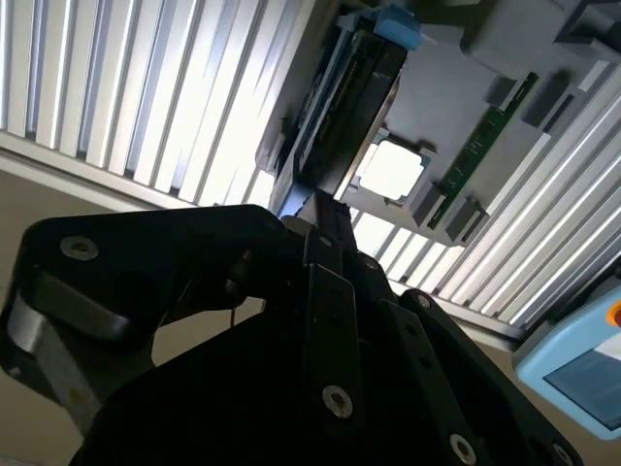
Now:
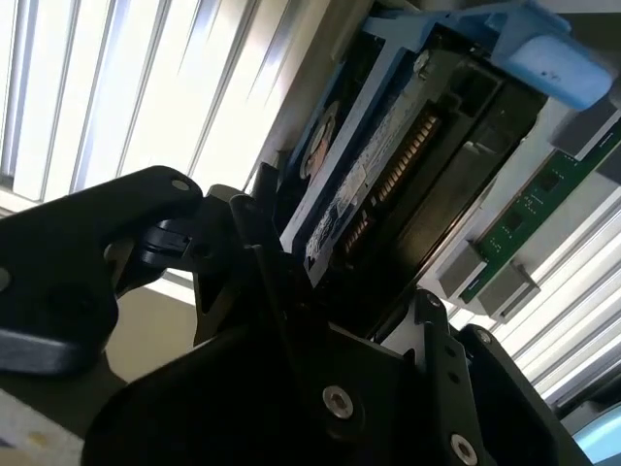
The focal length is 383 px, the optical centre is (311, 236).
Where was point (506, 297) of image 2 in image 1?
[464, 224]
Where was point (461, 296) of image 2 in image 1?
[428, 224]
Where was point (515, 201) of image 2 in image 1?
[465, 148]
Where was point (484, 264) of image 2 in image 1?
[444, 197]
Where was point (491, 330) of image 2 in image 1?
[461, 261]
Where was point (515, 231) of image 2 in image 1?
[465, 169]
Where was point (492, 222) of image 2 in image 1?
[449, 166]
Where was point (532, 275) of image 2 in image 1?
[487, 206]
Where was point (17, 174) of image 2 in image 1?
[89, 148]
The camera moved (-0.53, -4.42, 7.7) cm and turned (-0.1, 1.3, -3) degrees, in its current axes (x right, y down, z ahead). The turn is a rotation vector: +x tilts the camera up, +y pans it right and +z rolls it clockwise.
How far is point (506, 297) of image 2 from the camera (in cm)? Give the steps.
In image 1: (464, 224)
Lens distortion: small
Corrected for the turn = (464, 224) rotated by (0.1, -1.3, 3) degrees = (454, 231)
Parallax in y = 231 - 297 = -66 px
Pixels from centre = 231 - 236 = -5 px
Depth = (focal length × move down - pixels from centre × move ahead) / parallax = (383 × (-4.42) - (-5) × 7.7) / (-66) = (-1692.86 - (-38.5)) / (-66) = -1654.36 / (-66) = 25.1 cm
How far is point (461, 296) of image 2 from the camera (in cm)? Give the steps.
In image 1: (428, 224)
Lens distortion: small
Corrected for the turn = (428, 224) rotated by (0.1, -1.3, 3) degrees = (419, 229)
Parallax in y = 229 - 296 = -67 px
Pixels from centre = 229 - 236 = -7 px
Depth = (focal length × move down - pixels from centre × move ahead) / parallax = (383 × (-4.42) - (-7) × 7.7) / (-67) = (-1692.86 - (-53.9)) / (-67) = -1638.96 / (-67) = 24.5 cm
